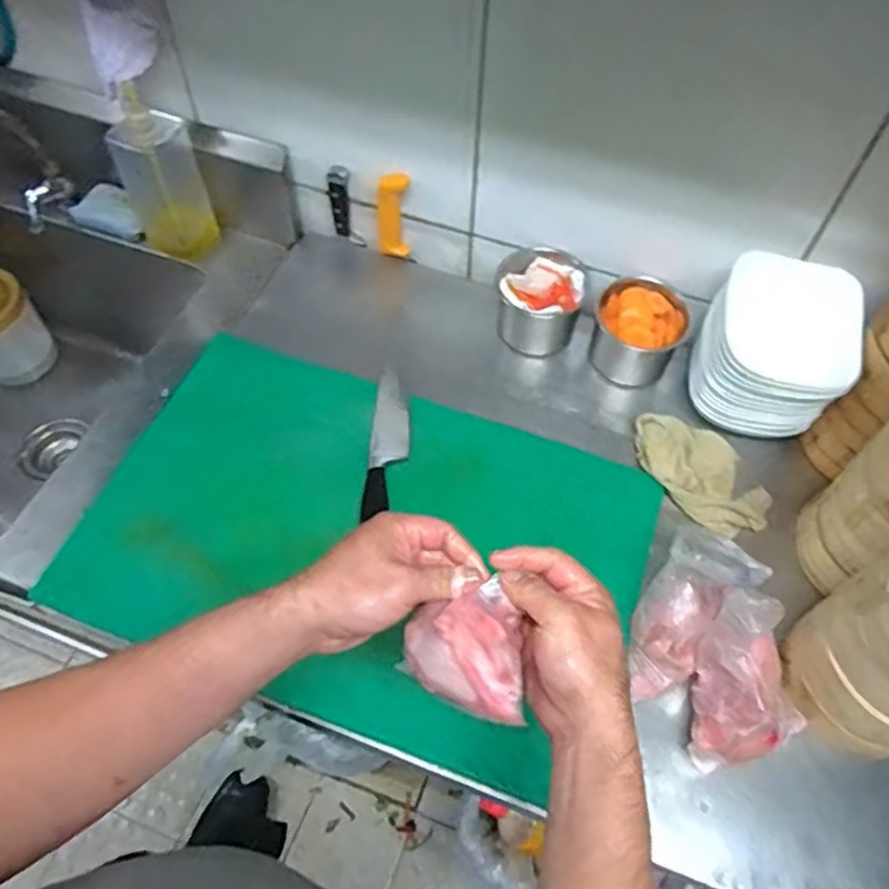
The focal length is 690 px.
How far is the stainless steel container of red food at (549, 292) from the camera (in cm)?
98.5
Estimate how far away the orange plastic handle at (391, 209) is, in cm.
102.8
